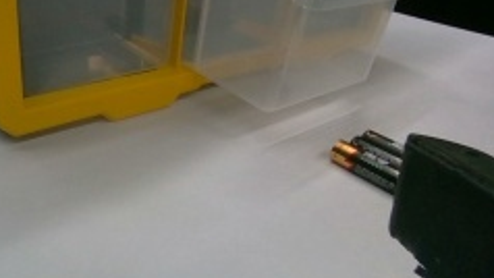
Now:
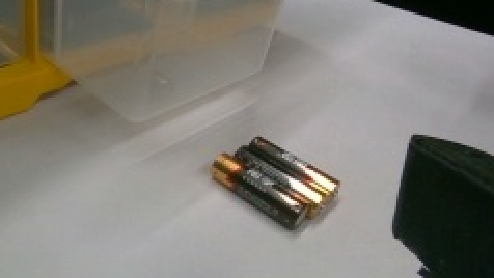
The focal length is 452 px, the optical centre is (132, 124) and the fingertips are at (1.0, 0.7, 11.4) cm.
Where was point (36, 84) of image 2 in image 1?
[177, 85]
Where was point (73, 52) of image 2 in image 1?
[213, 59]
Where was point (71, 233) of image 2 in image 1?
[223, 192]
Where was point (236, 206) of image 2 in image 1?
[353, 182]
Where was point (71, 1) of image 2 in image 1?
[214, 17]
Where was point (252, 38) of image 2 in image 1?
[357, 54]
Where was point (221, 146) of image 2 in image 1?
[334, 138]
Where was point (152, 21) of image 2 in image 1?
[291, 30]
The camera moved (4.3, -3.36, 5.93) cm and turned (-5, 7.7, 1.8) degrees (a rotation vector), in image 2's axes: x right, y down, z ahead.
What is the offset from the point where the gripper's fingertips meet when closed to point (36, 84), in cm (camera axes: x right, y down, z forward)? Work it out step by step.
In image 1: (177, 85)
Lens distortion: small
Without the rotation = (177, 85) rotated by (5, -7.7, -1.8) degrees = (114, 45)
Parallax in x = 114 − 36 = 78 px
Pixels from centre = 114 − 132 = -18 px
Depth = (focal length × move right − pixels from centre × move ahead) / parallax = (452 × 4.3 − (-18) × 5.93) / 78 = (1943.6 − (-106.74)) / 78 = 2050.34 / 78 = 26.3 cm
Right of the camera = (x − centre x) × depth / focal length = (36 − 132) × 26.3 / 452 = -5.6 cm
Down from the camera = (y − centre y) × depth / focal length = (84 − 124) × 26.3 / 452 = -2.3 cm
Offset = (right, down, depth) − fingertips = (-5.6, -2.3, 26.3) − (1.0, 0.7, 11.4) = (-6.6, -3.0, 14.9) cm
Between the fingers? no
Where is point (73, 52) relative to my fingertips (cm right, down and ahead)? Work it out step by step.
In image 1: (213, 59)
Lens distortion: small
Without the rotation = (213, 59) rotated by (5, -7.7, -1.8) degrees = (150, 18)
Parallax in x = 150 − 73 = 77 px
Pixels from centre = 150 − 132 = 18 px
Depth = (focal length × move right − pixels from centre × move ahead) / parallax = (452 × 4.3 − 18 × 5.93) / 77 = (1943.6 − 106.74) / 77 = 1836.86 / 77 = 23.9 cm
Right of the camera = (x − centre x) × depth / focal length = (73 − 132) × 23.9 / 452 = -3.1 cm
Down from the camera = (y − centre y) × depth / focal length = (52 − 124) × 23.9 / 452 = -3.8 cm
Offset = (right, down, depth) − fingertips = (-3.1, -3.8, 23.9) − (1.0, 0.7, 11.4) = (-4.1, -4.5, 12.5) cm
Between the fingers? no
